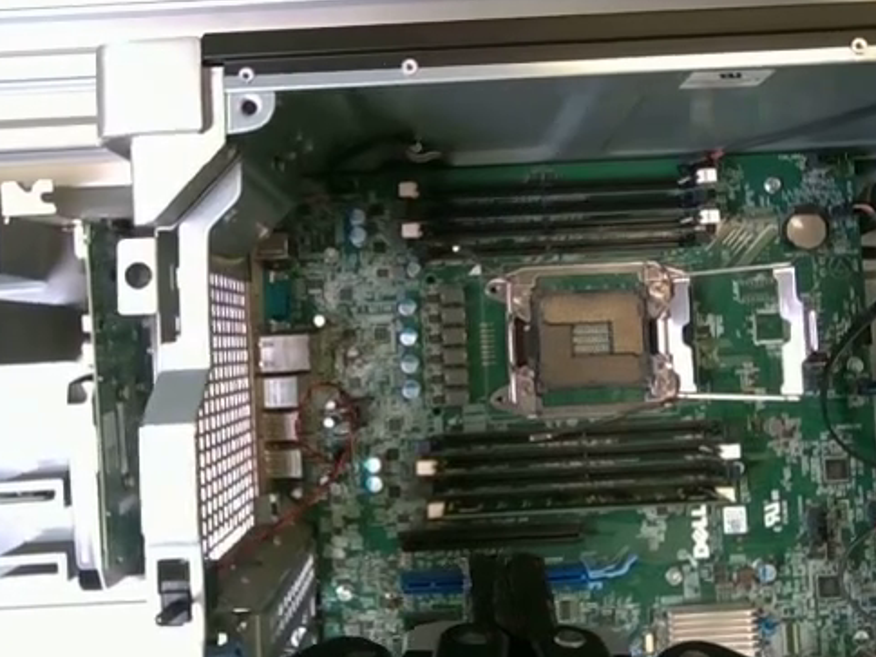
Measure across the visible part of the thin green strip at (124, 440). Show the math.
Physical size ~ 15.9 cm
Edge pixels: (113, 221), (132, 575)
Size in pixels = sqrt((132 - 113)**2 + (575 - 221)**2) = 355 px
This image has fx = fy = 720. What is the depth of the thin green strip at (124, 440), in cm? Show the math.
Distance from the camera = focal length * physical size / size in pixels = 720 * 15.9 / 355 = 32.2 cm
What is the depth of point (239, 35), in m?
0.215
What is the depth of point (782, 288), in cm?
31.5
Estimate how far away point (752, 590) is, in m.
0.355
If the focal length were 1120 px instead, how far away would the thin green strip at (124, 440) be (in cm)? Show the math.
Distance from the camera = focal length * physical size / size in pixels = 1120 * 15.9 / 355 = 50.2 cm
